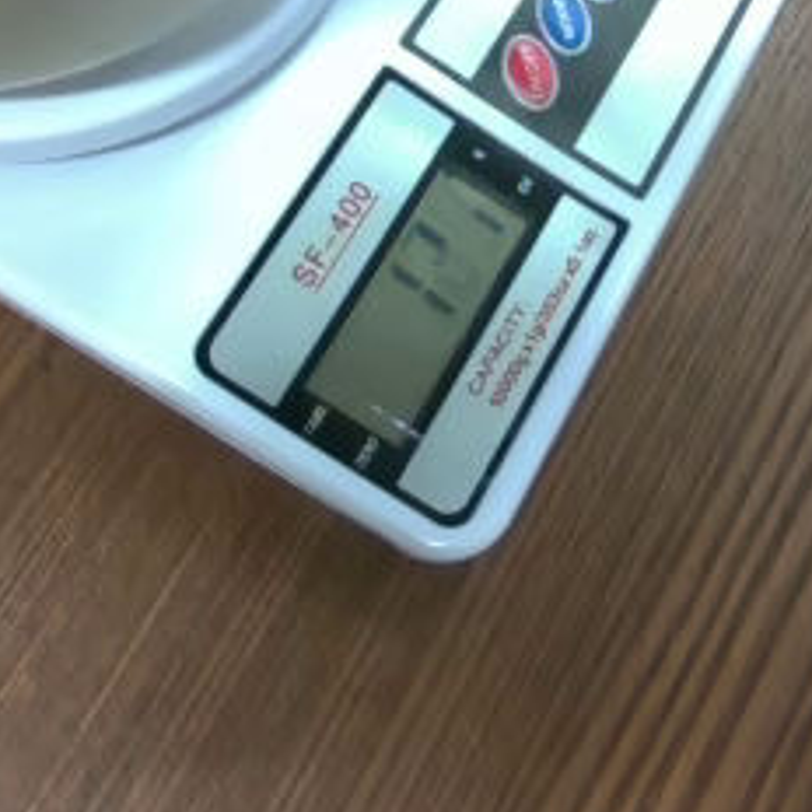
the display at pixel (386, 362) width estimate = 2.0 cm
depth to the scale at pixel (330, 211) = 20.8 cm
the display at pixel (386, 362) len = 5.0 cm
the display at pixel (386, 362) distance from viewpoint = 20.3 cm
